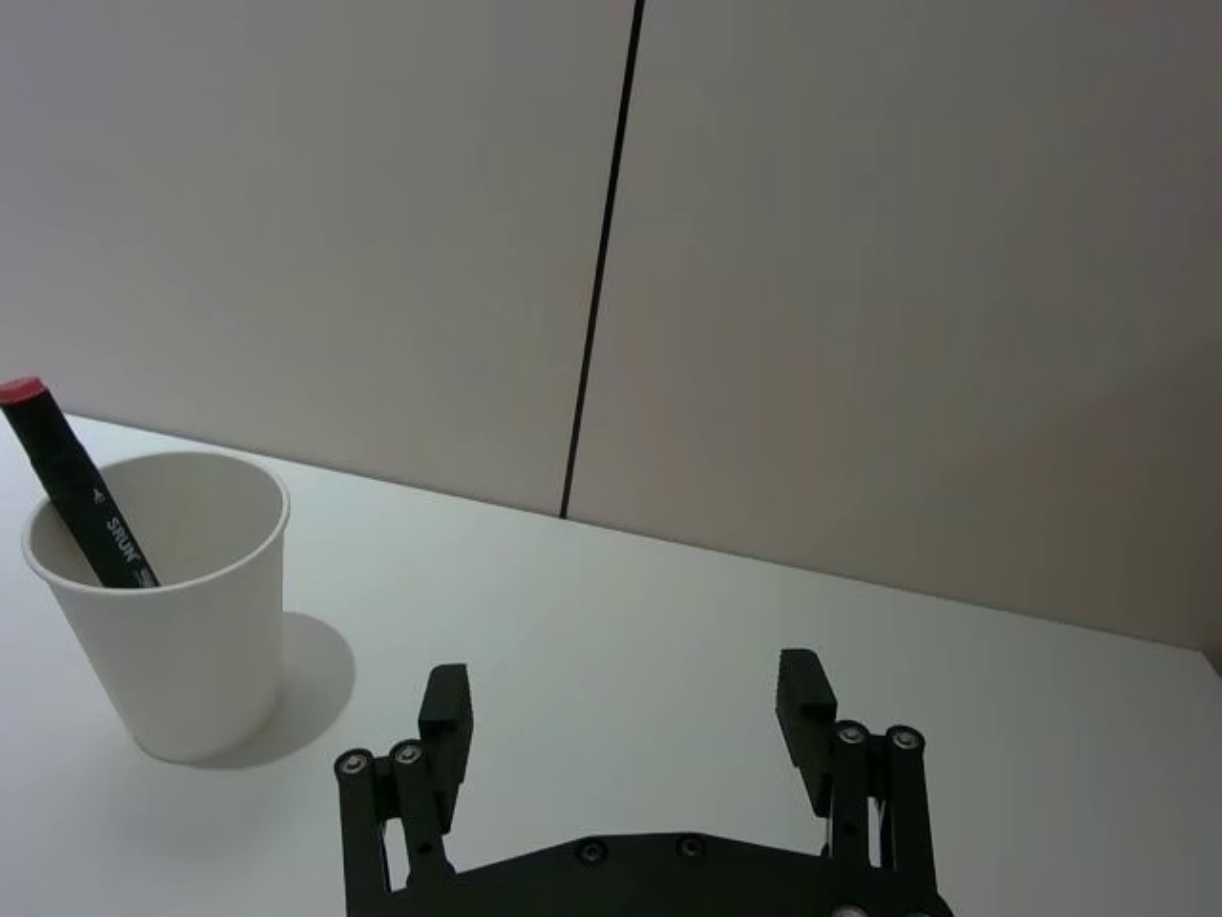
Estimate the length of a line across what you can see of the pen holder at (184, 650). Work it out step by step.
Physical size: about 12.6 cm
Edges: (120, 463), (268, 712)
Apparent size = sqrt((268 - 120)^2 + (712 - 463)^2) = 290 px
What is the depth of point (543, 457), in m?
0.48
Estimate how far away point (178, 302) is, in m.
0.46
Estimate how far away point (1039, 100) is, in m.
0.33
